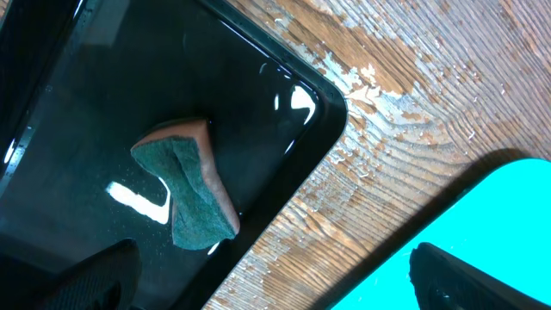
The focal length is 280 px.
The lateral offset of the black tray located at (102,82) from the gripper fingertips is 4.7 inches left.
Compared with the jaws, the sponge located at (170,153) is off to the left.
The approach depth from the fingertips to the black tray is about 4.8 inches.
